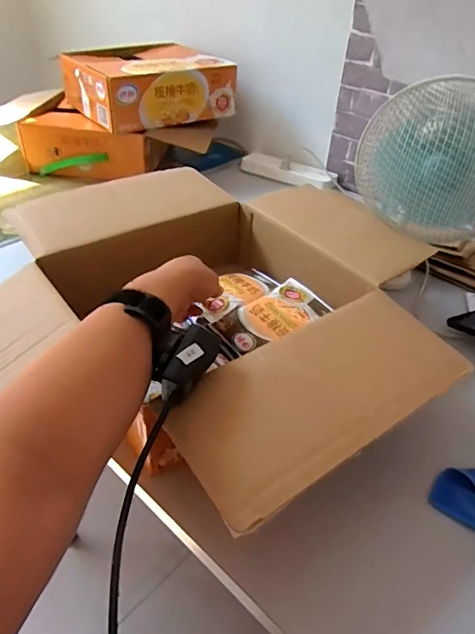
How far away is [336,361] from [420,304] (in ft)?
1.08

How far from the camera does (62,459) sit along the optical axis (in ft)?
0.91

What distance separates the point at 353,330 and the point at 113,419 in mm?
266

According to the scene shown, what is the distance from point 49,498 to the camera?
265 mm

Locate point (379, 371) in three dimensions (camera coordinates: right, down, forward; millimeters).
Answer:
(134, 51, 441)

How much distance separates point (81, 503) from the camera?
29.2cm

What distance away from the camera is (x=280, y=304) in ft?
1.85

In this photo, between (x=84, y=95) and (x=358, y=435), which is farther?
(x=84, y=95)

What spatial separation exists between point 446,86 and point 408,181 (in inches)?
4.97

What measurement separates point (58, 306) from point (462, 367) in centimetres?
42.5

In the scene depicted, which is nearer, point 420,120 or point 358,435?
point 358,435

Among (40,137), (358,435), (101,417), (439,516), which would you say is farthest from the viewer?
(40,137)

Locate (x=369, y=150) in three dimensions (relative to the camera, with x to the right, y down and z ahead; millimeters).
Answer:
(181, -228, 639)

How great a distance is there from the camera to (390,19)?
34.85 inches

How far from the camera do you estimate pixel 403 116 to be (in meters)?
0.60

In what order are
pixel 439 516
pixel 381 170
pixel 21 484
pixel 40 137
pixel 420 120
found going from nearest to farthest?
pixel 21 484, pixel 439 516, pixel 420 120, pixel 381 170, pixel 40 137

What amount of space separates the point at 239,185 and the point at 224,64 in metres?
0.28

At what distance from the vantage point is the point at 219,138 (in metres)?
1.17

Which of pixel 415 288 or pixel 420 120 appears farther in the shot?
pixel 415 288

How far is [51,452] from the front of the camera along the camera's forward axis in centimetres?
27.3

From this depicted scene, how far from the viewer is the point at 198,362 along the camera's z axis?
392 millimetres

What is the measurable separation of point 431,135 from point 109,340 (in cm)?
49.5

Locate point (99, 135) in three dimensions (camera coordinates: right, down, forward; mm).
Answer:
(-306, -404, 1038)
